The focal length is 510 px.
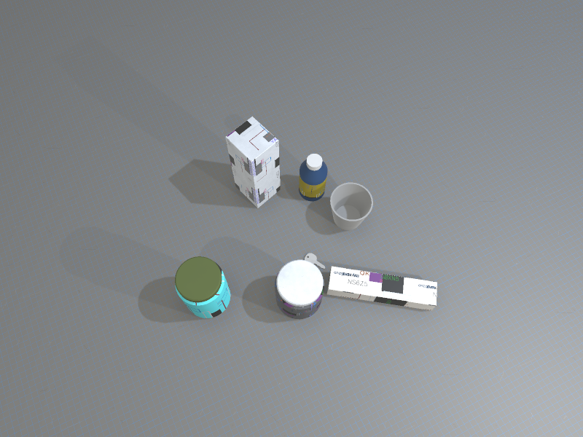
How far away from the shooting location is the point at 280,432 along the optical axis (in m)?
0.884

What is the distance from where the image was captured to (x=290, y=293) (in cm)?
87.4

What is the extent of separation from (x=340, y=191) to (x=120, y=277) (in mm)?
466

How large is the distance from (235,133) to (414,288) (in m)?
0.437

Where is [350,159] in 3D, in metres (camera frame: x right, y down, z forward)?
(0.128, -0.130, 1.103)

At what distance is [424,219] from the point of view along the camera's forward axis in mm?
1047

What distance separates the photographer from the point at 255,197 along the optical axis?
1012mm

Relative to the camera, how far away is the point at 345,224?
0.996 m

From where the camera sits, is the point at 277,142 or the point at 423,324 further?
the point at 423,324

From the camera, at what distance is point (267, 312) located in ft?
3.176

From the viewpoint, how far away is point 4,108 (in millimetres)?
1151

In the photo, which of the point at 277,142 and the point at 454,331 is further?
the point at 454,331

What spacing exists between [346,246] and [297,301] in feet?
0.666

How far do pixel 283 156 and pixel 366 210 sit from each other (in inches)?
9.09

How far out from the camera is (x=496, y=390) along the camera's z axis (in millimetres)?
914

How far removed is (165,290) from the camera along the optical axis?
985 mm

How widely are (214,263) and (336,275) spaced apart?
0.236 m

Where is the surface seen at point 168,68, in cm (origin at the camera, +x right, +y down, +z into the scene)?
(-29.1, -35.5, 119.8)

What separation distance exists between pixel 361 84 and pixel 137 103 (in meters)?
0.519

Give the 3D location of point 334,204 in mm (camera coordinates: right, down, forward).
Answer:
(88, -29, 1020)
